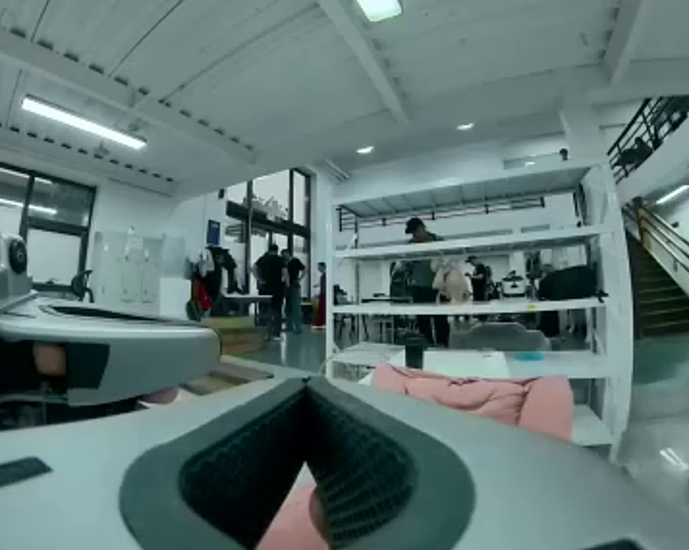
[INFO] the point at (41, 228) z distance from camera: 9 ft
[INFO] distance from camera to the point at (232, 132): 9 ft
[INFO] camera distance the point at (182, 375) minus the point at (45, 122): -6 ft
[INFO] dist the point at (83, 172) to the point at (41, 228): 3 ft
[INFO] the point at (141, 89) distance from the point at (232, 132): 4 ft
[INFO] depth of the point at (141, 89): 6 ft
